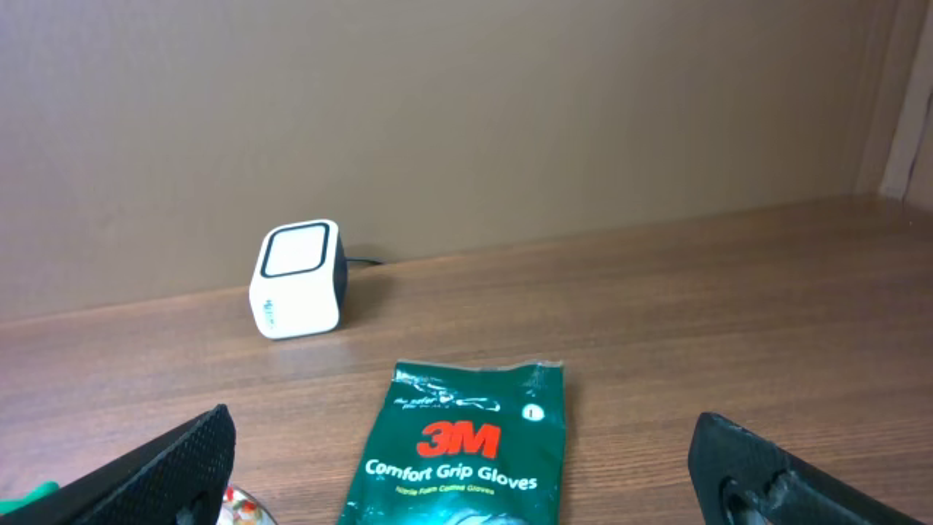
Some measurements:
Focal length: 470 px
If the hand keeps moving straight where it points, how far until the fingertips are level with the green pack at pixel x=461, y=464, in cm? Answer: 14.5 centimeters in the pointing direction.
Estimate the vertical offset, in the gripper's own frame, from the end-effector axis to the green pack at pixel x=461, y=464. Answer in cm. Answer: The gripper should go 16.8 centimeters down.
